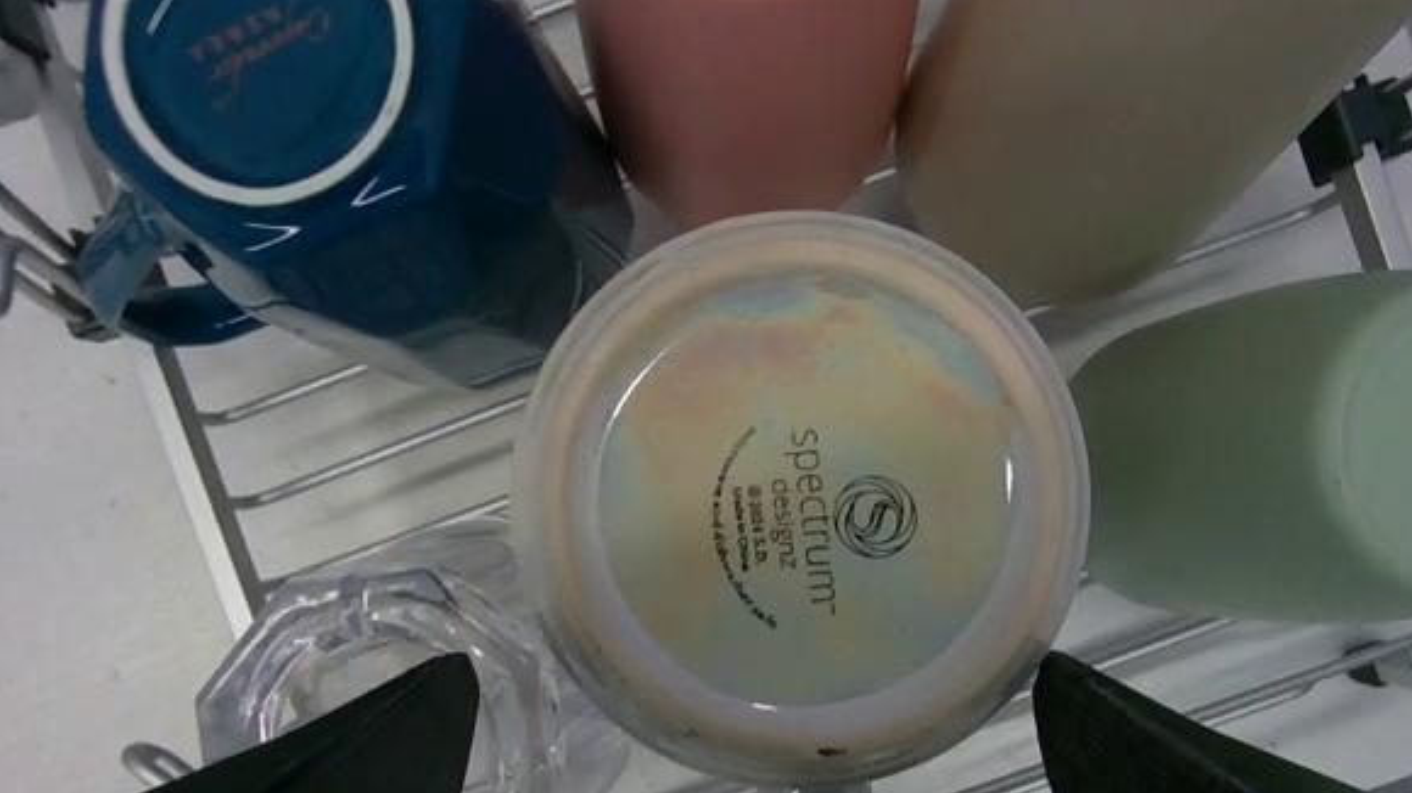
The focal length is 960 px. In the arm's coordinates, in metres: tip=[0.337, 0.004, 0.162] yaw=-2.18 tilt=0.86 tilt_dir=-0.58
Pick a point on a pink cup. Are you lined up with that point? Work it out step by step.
Pink cup: pixel (746, 59)
Where the gripper would land if lowered straight down: (748, 653)
Gap right in the image ≈ -0.001 m
Gap up in the image ≈ 0.101 m
Image right, in the arm's axes = (cos(yaw), sin(yaw)) = (cos(-2.18), sin(-2.18)) = (-0.572, -0.820)
Image up, in the arm's axes = (-sin(yaw), cos(yaw)) = (0.820, -0.572)
Move = gap right × image right + gap up × image up = -0.001 × (-0.572, -0.820) + 0.101 × (0.820, -0.572) = (0.083, -0.057) m
New position = tip + move = (0.337, 0.004) + (0.083, -0.057) = (0.420, -0.053) m
Distance to move = √(0.083² + (-0.057)²) = 0.101 m
Lined up (within 0.02 m)? 0.101 ≥ 0.02, so no
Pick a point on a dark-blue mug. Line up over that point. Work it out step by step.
Dark-blue mug: pixel (339, 122)
Where the gripper would land if lowered straight down: (748, 653)
Gap right in the image ≈ -0.060 m
Gap up in the image ≈ 0.080 m
Image right, in the arm's axes = (cos(yaw), sin(yaw)) = (cos(-2.18), sin(-2.18)) = (-0.572, -0.820)
Image up, in the arm's axes = (-sin(yaw), cos(yaw)) = (0.820, -0.572)
Move = gap right × image right + gap up × image up = -0.060 × (-0.572, -0.820) + 0.080 × (0.820, -0.572) = (0.100, 0.003) m
New position = tip + move = (0.337, 0.004) + (0.100, 0.003) = (0.437, 0.007) m
Distance to move = √(0.100² + 0.003²) = 0.100 m
Lined up already (within 0.02 m)? 0.100 ≥ 0.02, so no
